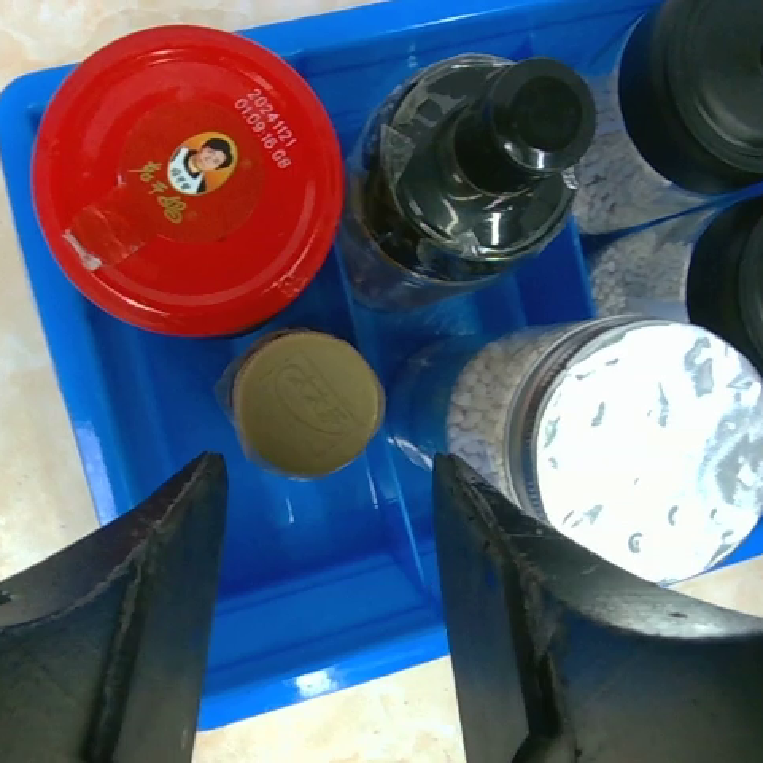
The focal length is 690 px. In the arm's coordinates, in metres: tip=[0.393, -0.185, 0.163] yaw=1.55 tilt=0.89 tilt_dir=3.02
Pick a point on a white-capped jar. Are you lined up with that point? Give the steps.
White-capped jar: at (609, 414)
Going straight down, the gripper lands at: (327, 470)
Error right in the picture ≈ 0.057 m
Error up in the picture ≈ 0.012 m
Picture right, in the arm's axes = (cos(yaw), sin(yaw)) = (cos(1.55), sin(1.55)) = (0.021, 1.000)
Picture up, in the arm's axes = (-sin(yaw), cos(yaw)) = (-1.000, 0.021)
Move = error right · picture right + error up · picture up = 0.057 · (0.021, 1.000) + 0.012 · (-1.000, 0.021) = (-0.011, 0.057) m
Goal = tip + move = (0.393, -0.185) + (-0.011, 0.057) = (0.382, -0.128) m
Distance to move = √((-0.011)² + 0.057²) = 0.058 m
Lined up (within 0.02 m)? 0.058 ≥ 0.02, so no
